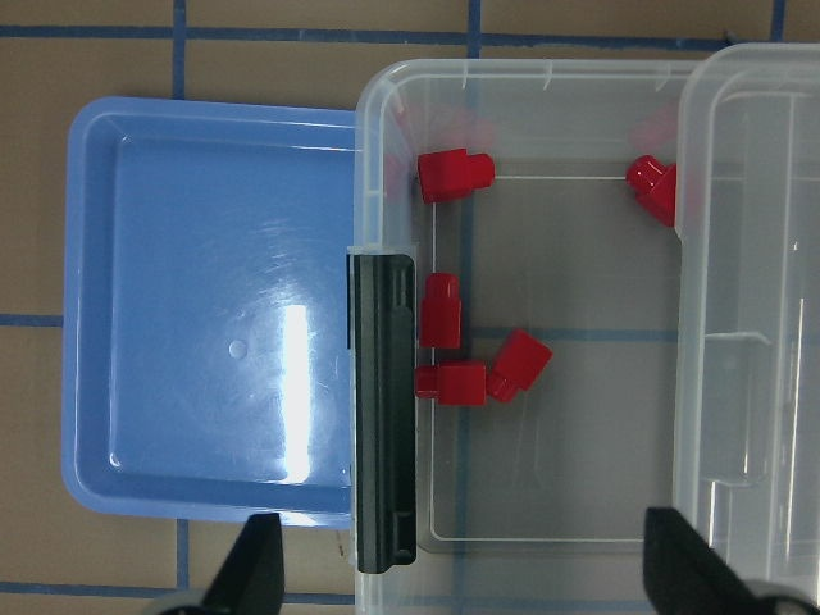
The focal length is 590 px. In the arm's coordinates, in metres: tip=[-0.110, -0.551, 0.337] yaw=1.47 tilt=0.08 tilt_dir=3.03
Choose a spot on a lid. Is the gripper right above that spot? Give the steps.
Lid: pixel (209, 224)
Where the gripper would land: (433, 371)
Gap right in the picture: about -0.178 m
Gap up in the picture: about 0.119 m
Picture right, in the arm's axes = (cos(yaw), sin(yaw)) = (cos(1.47), sin(1.47)) = (0.101, 0.995)
Picture up, in the arm's axes = (-sin(yaw), cos(yaw)) = (-0.995, 0.101)
Move = gap right * picture right + gap up * picture up = -0.178 * (0.101, 0.995) + 0.119 * (-0.995, 0.101) = (-0.136, -0.165) m
Target = tip + move = (-0.110, -0.551) + (-0.136, -0.165) = (-0.246, -0.716) m
Distance to move = sqrt((-0.136)^2 + (-0.165)^2) = 0.214 m
Lined up (within 0.02 m)? 0.214 >= 0.02, so no
